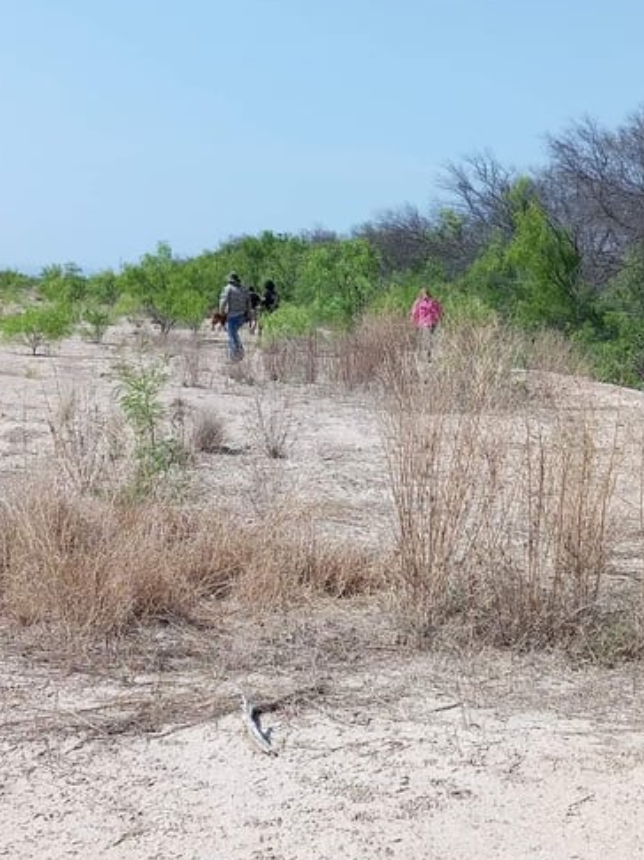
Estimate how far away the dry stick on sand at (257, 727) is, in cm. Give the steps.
Opposite edges: (245, 695), (265, 754)
True span ≈ 20.0 cm
Span in the image = √((265 - 245)² + (754 - 695)²) = 62 px
Focal length ≈ 1380 px
Depth = focal length · true span / span in the image = 1380 · 20.0 / 62 = 445.2 cm
